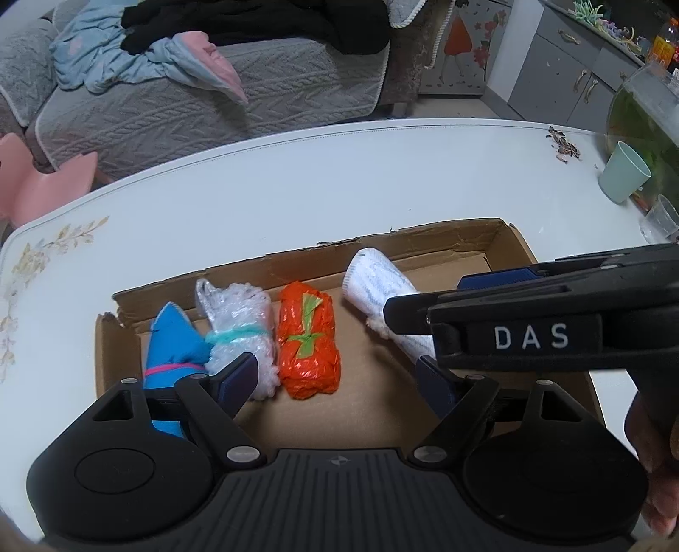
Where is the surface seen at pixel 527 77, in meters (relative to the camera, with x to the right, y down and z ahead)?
(0.790, -0.894, 0.878)

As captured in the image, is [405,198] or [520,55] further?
[520,55]

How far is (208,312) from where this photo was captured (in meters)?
0.184

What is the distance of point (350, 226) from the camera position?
0.860ft

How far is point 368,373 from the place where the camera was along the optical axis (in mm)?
207

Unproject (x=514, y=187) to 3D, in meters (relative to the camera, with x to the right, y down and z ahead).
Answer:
(0.205, -0.124, 0.304)

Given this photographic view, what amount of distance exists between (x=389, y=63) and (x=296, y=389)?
1029mm

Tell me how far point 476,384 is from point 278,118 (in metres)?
0.984

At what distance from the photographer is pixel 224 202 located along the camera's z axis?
26.9cm

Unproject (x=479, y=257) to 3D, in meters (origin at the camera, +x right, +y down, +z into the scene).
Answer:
(0.125, -0.033, 0.250)

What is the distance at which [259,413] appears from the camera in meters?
0.192

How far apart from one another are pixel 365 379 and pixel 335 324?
0.043 m

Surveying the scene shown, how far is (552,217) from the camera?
29.1 cm

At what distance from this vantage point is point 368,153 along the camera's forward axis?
0.306m

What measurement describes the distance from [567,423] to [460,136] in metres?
0.371

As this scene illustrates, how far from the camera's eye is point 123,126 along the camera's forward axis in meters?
0.657

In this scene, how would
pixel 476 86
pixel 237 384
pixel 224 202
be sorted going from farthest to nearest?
pixel 476 86 > pixel 224 202 > pixel 237 384

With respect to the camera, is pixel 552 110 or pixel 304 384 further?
pixel 552 110

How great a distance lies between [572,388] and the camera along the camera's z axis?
180 mm

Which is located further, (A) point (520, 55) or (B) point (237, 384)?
(A) point (520, 55)

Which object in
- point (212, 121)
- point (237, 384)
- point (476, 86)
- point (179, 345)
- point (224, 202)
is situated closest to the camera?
point (237, 384)

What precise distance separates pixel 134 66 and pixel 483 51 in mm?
1292

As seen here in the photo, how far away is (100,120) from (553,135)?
3.509ft
